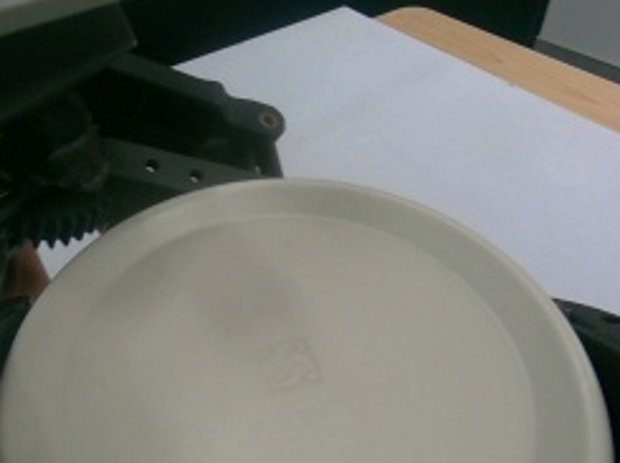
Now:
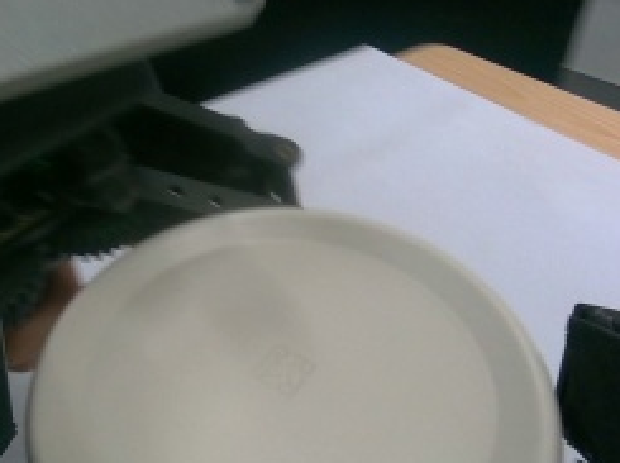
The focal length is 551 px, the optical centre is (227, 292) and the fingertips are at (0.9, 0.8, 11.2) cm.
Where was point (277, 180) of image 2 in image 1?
[259, 152]
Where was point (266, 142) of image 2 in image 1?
[248, 110]
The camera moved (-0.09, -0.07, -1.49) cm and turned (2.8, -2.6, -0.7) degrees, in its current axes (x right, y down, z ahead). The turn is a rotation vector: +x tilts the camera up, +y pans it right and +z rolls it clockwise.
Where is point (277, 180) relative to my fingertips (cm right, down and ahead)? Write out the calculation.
Same point in image 1: (259, 152)
Lens distortion: small
Corrected for the turn = (259, 152) rotated by (-2.8, 2.6, 0.7) degrees = (285, 180)
Parallax in x = 285 − 277 = 8 px, too small to triangulate
Depth by eye ≈ 14.4 cm
Right of the camera = (x − centre x) × depth ÷ focal length = (277 − 227) × 14.4 ÷ 551 = 1.3 cm
Down from the camera = (y − centre y) × depth ÷ focal length = (180 − 292) × 14.4 ÷ 551 = -2.9 cm
From the fingertips = (right, down, depth) − fingertips = (1.3, -2.9, 14.4) − (0.9, 0.8, 11.2) = (0.4, -3.7, 3.2) cm
Between the fingers? no
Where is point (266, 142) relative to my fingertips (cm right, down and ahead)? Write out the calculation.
Same point in image 1: (248, 110)
Lens distortion: small
Corrected for the turn = (248, 110) rotated by (-2.8, 2.6, 0.7) degrees = (275, 139)
Parallax in x = 275 − 266 = 9 px, too small to triangulate
Depth by eye ≈ 14.5 cm
Right of the camera = (x − centre x) × depth ÷ focal length = (266 − 227) × 14.5 ÷ 551 = 1.0 cm
Down from the camera = (y − centre y) × depth ÷ focal length = (142 − 292) × 14.5 ÷ 551 = -3.9 cm
From the fingertips = (right, down, depth) − fingertips = (1.0, -3.9, 14.5) − (0.9, 0.8, 11.2) = (0.1, -4.7, 3.3) cm
Between the fingers? no
